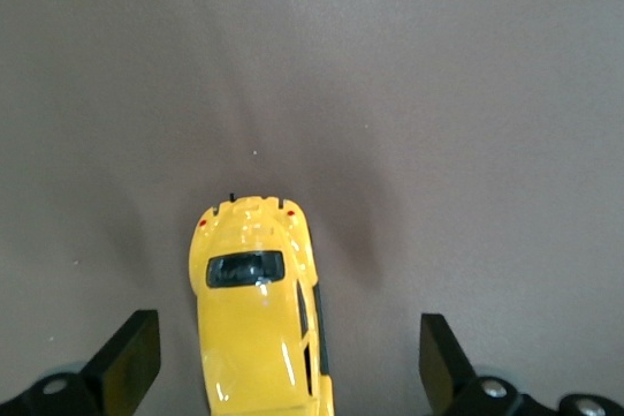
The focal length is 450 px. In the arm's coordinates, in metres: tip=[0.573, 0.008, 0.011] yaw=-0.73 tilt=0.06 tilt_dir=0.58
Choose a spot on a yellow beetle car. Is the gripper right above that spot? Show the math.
Yellow beetle car: at (252, 263)
Spot straight below the gripper: (293, 323)
Gap right in the picture ≈ -0.013 m
Gap up in the picture ≈ 0.028 m
Picture right, in the arm's axes = (cos(yaw), sin(yaw)) = (cos(-0.73), sin(-0.73)) = (0.745, -0.667)
Picture up, in the arm's axes = (-sin(yaw), cos(yaw)) = (0.667, 0.745)
Move = gap right × picture right + gap up × picture up = -0.013 × (0.745, -0.667) + 0.028 × (0.667, 0.745) = (0.009, 0.030) m
New position = tip + move = (0.573, 0.008) + (0.009, 0.030) = (0.582, 0.038) m
Length of the move = √(0.009² + 0.030²) = 0.031 m
Lined up (within 0.02 m)? 0.031 ≥ 0.02, so no
